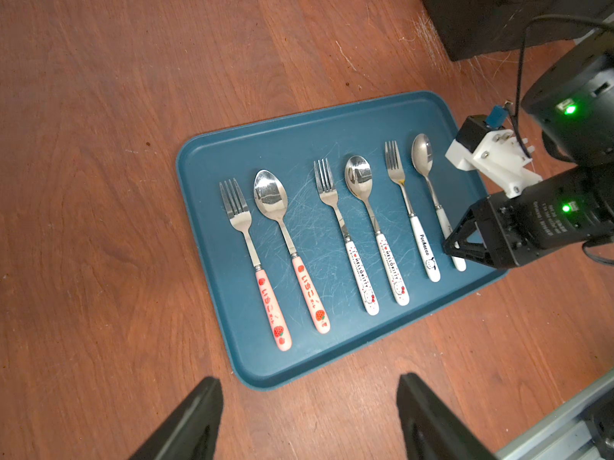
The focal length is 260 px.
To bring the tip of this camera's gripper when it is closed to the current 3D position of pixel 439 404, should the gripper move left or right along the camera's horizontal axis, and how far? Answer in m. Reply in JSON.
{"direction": "right", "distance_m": 0.036}

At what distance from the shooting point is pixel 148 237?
27.6cm

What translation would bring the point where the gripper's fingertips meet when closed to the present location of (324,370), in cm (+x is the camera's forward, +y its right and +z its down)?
(18.2, 1.6, 9.0)

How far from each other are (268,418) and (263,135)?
29.5 centimetres

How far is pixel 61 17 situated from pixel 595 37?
0.528 meters

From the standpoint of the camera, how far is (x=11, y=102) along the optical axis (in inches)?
11.24

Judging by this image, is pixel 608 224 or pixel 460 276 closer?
pixel 608 224

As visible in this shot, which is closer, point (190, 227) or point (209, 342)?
point (209, 342)

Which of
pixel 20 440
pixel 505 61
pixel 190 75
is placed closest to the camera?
pixel 20 440

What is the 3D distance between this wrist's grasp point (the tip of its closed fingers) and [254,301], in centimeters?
19.2

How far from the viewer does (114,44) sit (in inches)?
12.62

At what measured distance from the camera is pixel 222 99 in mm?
329

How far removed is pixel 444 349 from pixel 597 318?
262 mm

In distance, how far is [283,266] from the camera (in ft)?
0.954

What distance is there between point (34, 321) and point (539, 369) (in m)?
0.572

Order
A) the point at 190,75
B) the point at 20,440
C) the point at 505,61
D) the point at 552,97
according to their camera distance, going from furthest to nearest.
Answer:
the point at 505,61
the point at 190,75
the point at 20,440
the point at 552,97

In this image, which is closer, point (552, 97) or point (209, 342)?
point (552, 97)

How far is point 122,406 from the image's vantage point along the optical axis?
238mm

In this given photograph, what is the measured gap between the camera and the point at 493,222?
0.258 metres

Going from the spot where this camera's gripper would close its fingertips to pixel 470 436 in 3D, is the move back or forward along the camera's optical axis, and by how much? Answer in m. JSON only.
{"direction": "back", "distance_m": 0.032}

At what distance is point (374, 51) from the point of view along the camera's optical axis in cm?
39.4

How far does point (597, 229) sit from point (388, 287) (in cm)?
18.7

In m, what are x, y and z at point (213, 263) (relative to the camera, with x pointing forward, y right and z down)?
(0.278, -0.100, 0.034)

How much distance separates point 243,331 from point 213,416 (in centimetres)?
19.1

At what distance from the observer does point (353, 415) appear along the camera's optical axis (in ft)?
0.891

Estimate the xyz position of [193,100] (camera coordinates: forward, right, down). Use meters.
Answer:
(0.322, -0.138, -0.148)

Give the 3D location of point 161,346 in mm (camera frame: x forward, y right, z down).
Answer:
(255, -142, 107)
